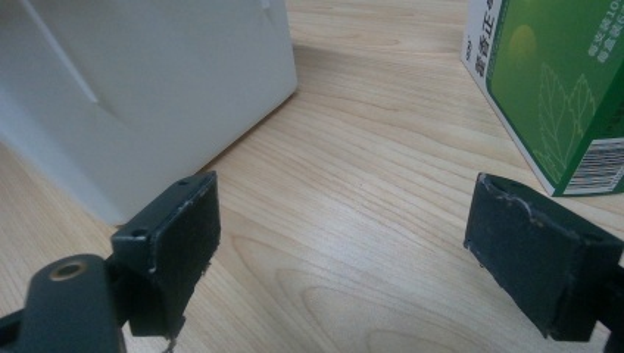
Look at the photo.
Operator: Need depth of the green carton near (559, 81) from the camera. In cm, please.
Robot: around 12.8 cm
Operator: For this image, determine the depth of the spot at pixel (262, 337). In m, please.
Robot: around 0.118 m
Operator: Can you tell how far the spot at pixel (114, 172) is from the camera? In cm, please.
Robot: around 14.4 cm
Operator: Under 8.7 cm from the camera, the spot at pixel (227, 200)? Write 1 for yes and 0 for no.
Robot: 0
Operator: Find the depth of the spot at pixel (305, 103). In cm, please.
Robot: around 22.9 cm
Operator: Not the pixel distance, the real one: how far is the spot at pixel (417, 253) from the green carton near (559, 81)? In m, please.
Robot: around 0.090 m
